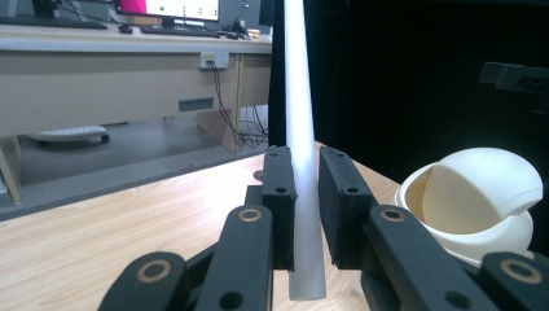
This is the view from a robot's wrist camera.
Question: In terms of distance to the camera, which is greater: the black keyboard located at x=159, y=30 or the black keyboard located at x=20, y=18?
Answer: The black keyboard located at x=159, y=30

